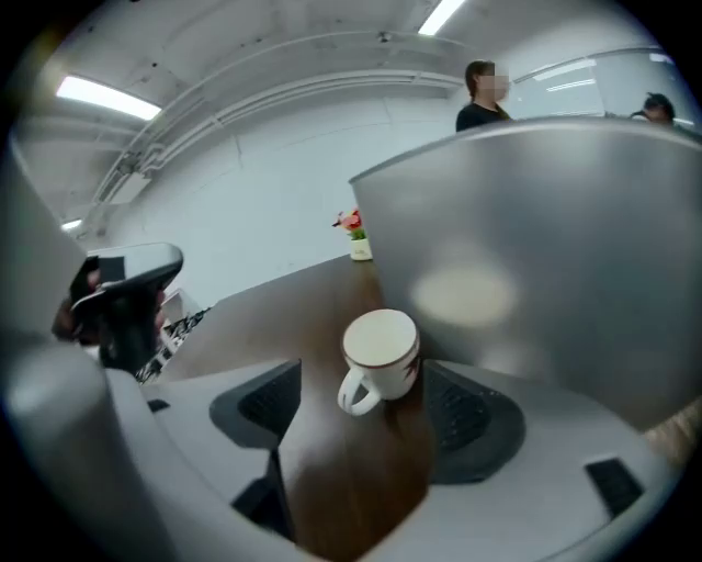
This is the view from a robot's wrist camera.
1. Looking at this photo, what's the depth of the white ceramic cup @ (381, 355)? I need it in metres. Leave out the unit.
0.137
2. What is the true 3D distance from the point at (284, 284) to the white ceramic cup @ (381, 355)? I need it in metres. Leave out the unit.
0.560
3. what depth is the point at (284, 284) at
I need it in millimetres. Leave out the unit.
603
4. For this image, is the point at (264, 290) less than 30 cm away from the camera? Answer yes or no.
no
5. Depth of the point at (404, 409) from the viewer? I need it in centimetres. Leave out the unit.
16.0
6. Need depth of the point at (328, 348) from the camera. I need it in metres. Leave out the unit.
0.278
